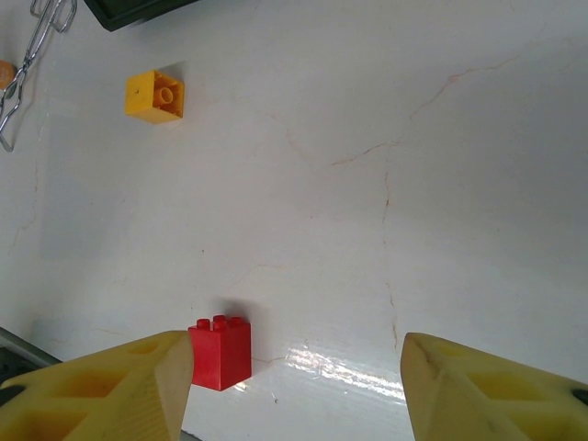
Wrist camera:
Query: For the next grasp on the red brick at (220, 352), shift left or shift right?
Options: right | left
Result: left
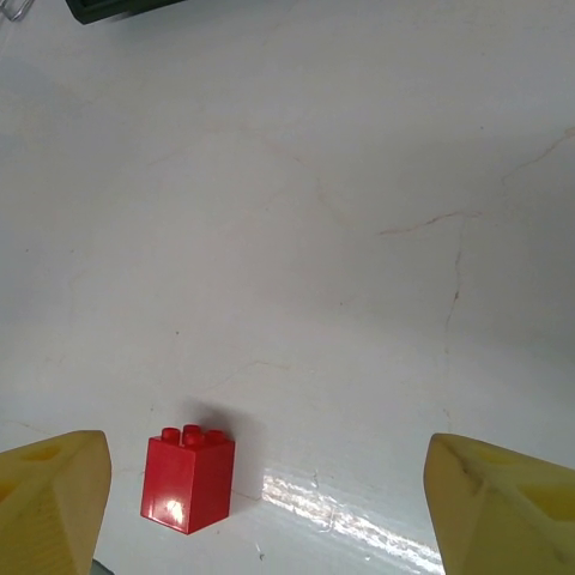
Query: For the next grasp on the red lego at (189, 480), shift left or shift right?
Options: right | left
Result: left
